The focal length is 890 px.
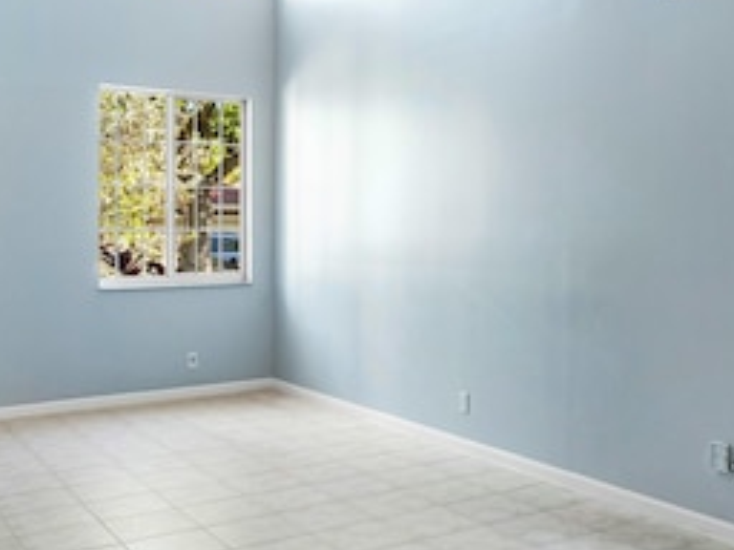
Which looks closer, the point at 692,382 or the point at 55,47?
the point at 692,382

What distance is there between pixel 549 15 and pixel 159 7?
11.5 feet

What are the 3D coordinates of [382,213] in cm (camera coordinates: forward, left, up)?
(599, -12, 42)

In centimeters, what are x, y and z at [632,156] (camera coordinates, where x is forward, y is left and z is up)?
(404, -124, 56)

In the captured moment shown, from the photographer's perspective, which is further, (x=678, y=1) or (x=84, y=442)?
(x=84, y=442)

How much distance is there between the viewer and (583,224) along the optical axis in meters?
4.34

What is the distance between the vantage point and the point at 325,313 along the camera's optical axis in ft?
22.0

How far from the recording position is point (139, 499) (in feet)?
14.7

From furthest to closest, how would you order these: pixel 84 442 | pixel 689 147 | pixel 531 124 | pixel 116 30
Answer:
pixel 116 30, pixel 84 442, pixel 531 124, pixel 689 147

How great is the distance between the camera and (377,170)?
19.8 ft

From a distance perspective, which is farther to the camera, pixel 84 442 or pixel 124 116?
pixel 124 116

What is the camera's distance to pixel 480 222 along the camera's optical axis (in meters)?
5.08

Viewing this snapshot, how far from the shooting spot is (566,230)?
4.45m

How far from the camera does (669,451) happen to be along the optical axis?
12.8ft

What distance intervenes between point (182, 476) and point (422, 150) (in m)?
2.38

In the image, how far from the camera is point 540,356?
4654 mm

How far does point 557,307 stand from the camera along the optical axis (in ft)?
14.9

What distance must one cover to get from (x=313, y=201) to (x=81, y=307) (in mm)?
1833

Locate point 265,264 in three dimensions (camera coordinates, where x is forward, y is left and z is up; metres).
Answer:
(7.38, 0.80, 0.09)

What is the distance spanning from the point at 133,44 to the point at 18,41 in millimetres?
794

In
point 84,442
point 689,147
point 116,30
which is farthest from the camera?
point 116,30

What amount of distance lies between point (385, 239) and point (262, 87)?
2.10 meters

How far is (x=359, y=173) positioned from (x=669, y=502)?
3211mm
